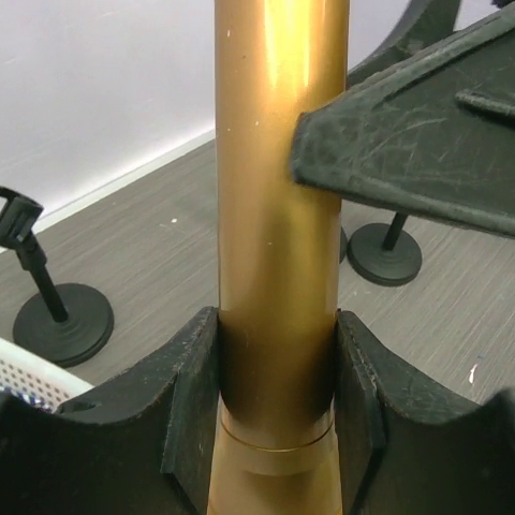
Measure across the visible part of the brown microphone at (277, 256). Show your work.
Real size ≈ 3.1 cm
Opposite edges: (219, 256), (340, 258)
Size in pixels = √((340 − 219)² + (258 − 256)²) = 121 px
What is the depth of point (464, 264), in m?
0.691
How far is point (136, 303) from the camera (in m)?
0.589
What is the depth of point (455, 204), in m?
0.092
